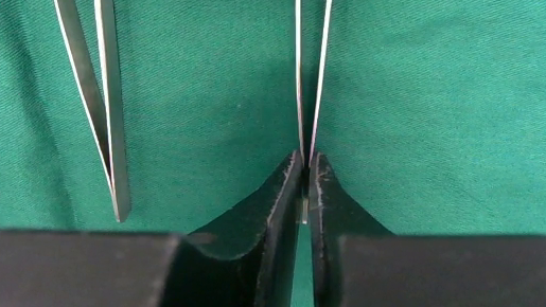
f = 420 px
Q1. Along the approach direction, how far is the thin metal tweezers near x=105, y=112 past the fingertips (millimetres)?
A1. 10 mm.

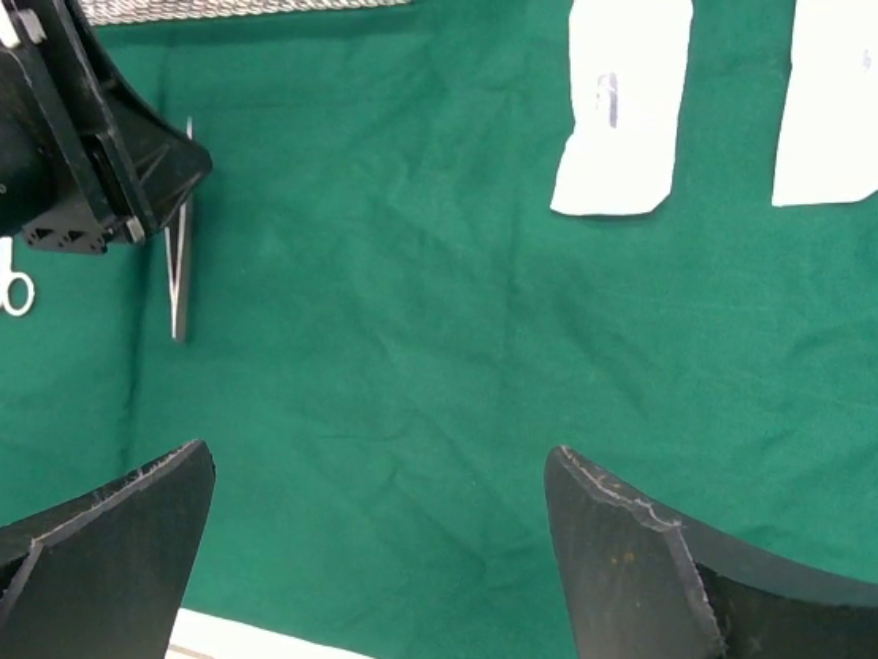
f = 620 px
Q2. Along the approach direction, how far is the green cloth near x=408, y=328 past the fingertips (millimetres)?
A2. 148 mm.

